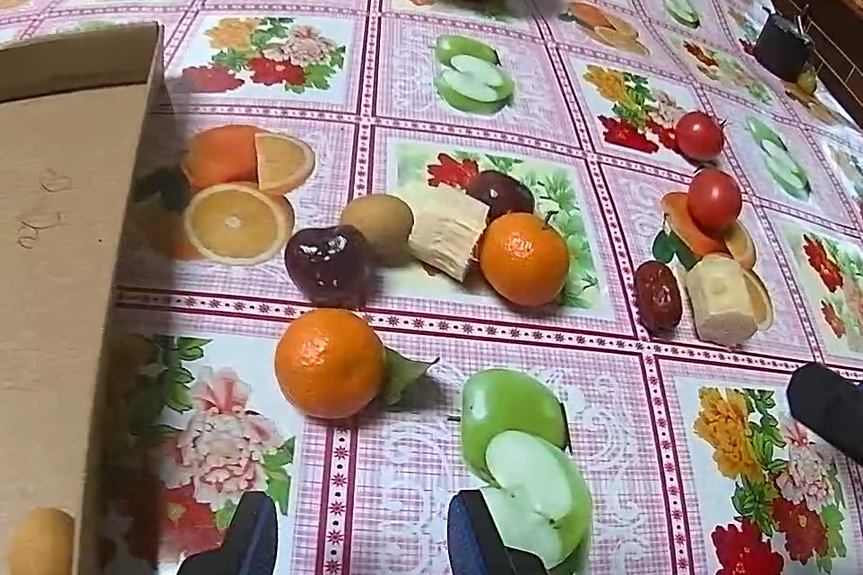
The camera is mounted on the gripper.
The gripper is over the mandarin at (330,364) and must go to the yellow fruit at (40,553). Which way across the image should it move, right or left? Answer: Left.
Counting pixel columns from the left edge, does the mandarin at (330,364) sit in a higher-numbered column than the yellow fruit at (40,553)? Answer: Yes.
